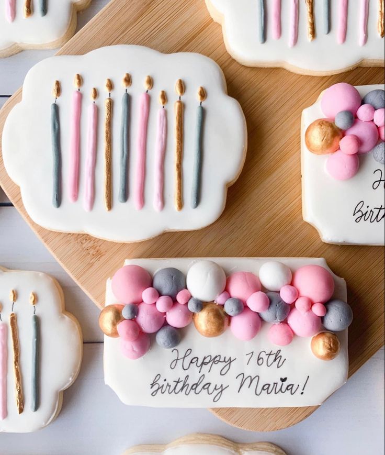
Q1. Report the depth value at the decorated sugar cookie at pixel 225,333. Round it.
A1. Its depth is about 26 cm.

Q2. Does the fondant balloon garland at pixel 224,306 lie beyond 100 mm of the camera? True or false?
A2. True.

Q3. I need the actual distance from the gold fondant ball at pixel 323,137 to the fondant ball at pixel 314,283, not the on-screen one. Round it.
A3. Best guess: 5 cm.

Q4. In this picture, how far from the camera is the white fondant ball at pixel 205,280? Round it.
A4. Approximately 26 cm.

